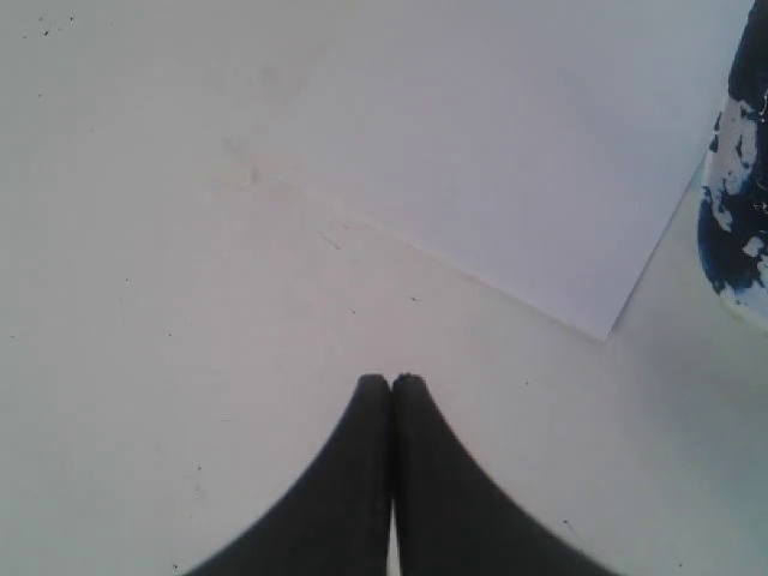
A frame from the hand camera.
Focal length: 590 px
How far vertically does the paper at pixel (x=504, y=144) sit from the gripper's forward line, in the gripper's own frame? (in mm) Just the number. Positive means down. -21
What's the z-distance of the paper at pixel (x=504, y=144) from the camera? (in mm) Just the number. 305
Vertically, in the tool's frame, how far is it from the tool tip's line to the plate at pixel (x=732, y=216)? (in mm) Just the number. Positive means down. -2
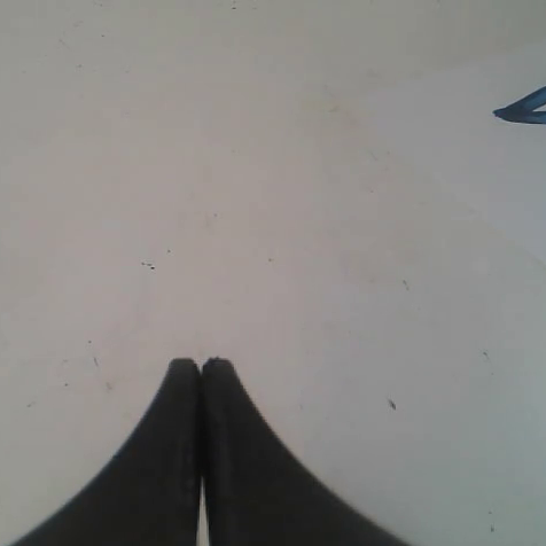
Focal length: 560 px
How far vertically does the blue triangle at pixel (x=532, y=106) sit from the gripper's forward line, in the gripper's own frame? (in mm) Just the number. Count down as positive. -22
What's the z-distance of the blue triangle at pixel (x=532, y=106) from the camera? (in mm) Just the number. 432
